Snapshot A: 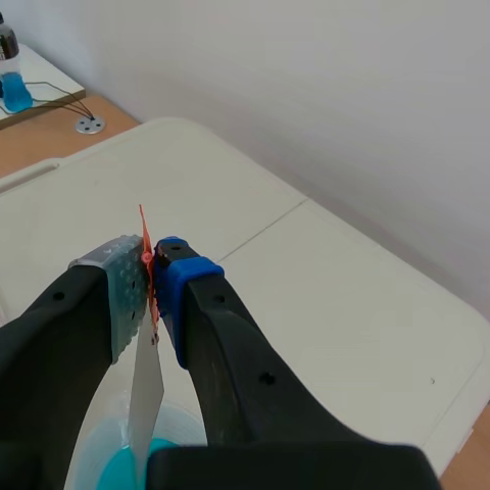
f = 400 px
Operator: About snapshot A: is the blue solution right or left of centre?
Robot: left
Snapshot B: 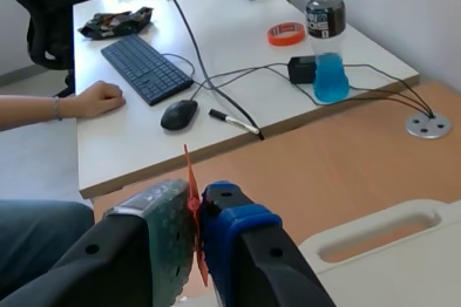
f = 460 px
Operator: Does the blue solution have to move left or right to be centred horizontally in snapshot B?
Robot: left
